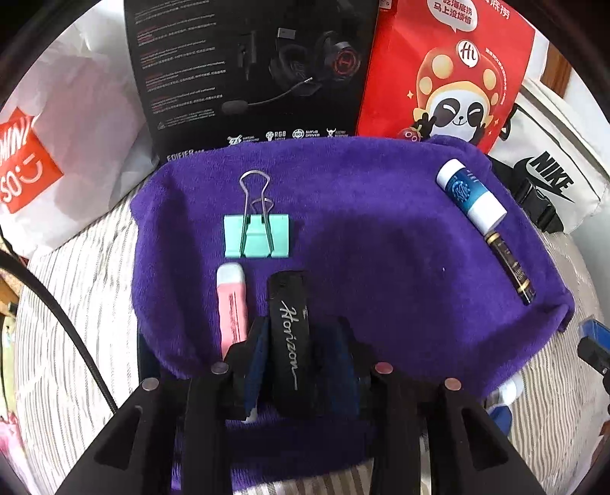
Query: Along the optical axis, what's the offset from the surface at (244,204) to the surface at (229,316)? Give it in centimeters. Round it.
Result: -5
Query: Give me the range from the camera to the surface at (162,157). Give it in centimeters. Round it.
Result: 19
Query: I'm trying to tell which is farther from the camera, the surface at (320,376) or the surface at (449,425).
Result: surface at (320,376)
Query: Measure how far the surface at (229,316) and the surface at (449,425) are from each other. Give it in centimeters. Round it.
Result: 11
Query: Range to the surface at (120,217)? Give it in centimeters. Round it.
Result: 17
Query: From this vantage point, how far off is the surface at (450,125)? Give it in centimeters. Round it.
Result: 19
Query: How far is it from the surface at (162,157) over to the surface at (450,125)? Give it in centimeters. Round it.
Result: 31
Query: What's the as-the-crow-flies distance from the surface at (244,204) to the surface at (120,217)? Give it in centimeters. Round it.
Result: 13
